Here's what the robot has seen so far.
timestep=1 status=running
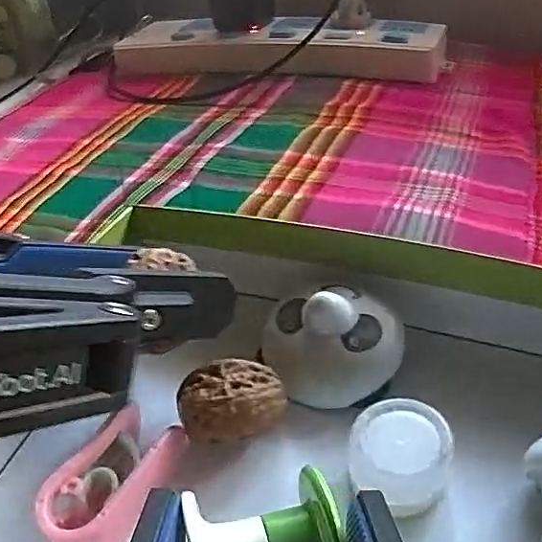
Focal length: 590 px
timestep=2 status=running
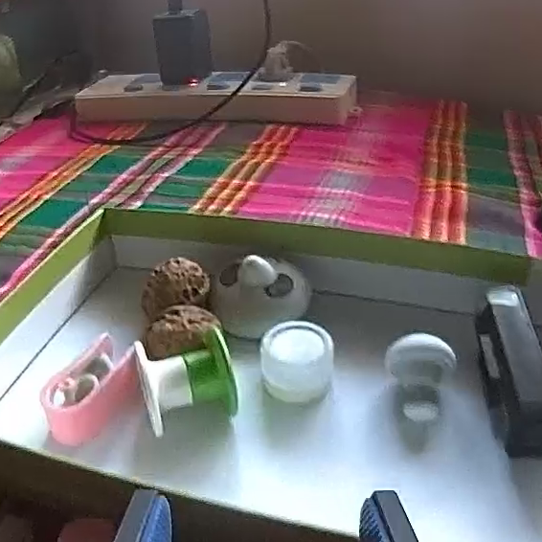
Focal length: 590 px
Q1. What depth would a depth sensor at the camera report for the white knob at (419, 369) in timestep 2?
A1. 20.6 centimeters from the camera.

